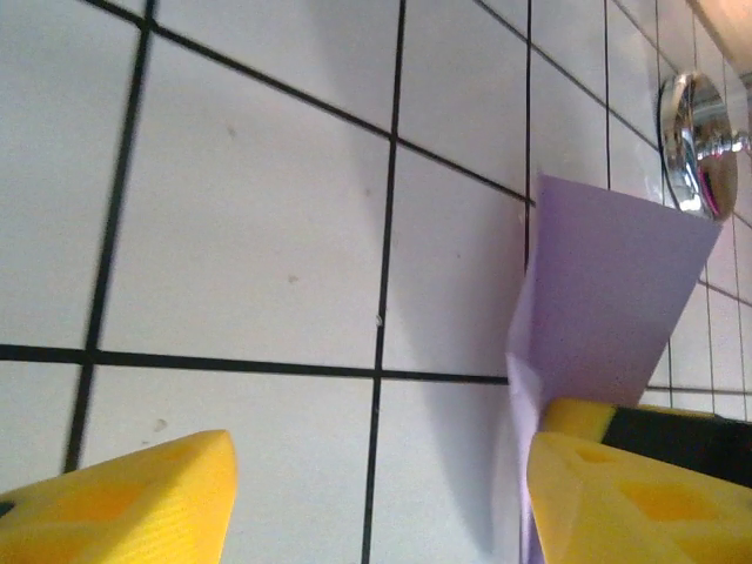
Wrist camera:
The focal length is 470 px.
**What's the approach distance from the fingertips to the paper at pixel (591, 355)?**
approximately 10.5 centimetres

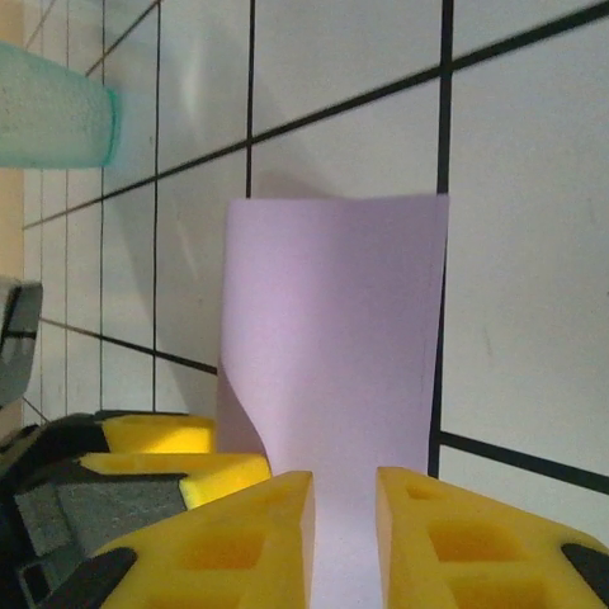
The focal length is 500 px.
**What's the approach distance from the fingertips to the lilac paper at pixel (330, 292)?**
approximately 8.8 centimetres

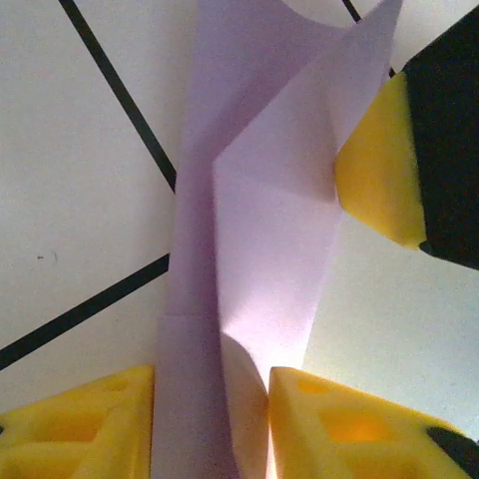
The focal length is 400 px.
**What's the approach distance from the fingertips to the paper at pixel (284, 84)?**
approximately 7.1 centimetres

